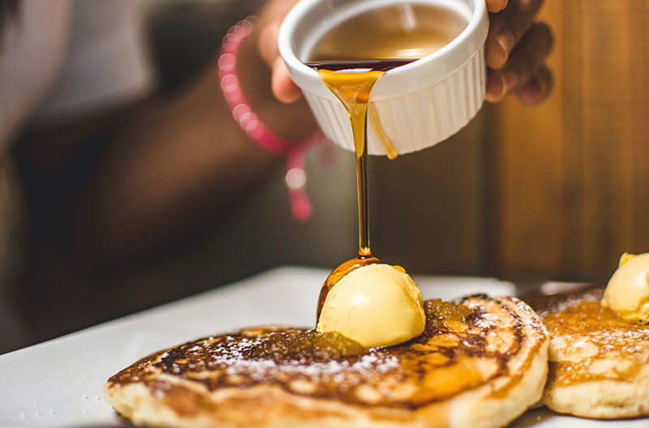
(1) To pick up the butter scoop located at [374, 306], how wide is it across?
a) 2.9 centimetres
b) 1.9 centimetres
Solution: a) 2.9 centimetres
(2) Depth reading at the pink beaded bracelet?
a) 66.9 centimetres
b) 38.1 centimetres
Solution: b) 38.1 centimetres
